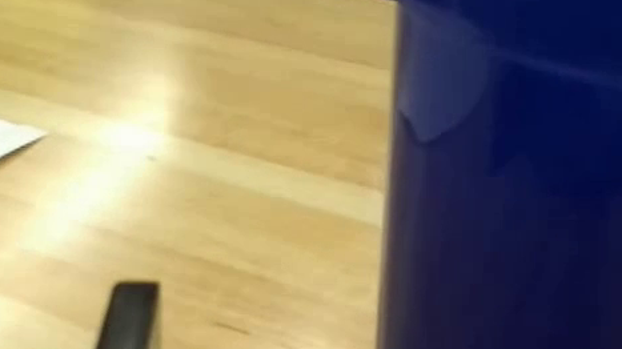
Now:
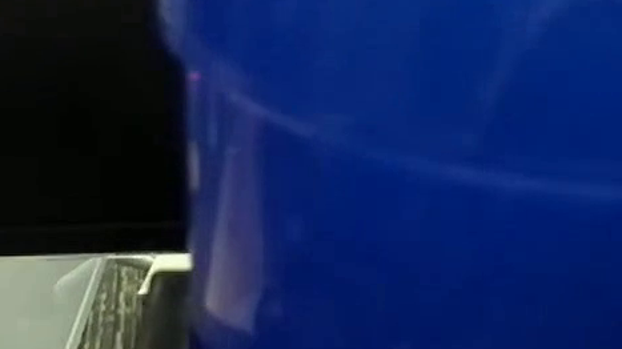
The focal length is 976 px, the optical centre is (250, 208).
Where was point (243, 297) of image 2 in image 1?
moved
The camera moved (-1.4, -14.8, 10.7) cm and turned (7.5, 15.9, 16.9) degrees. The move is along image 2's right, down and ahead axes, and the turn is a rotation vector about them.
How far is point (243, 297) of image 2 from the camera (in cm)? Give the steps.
In image 1: it moved, so can't triangulate
Depth by eye ≈ 11.6 cm
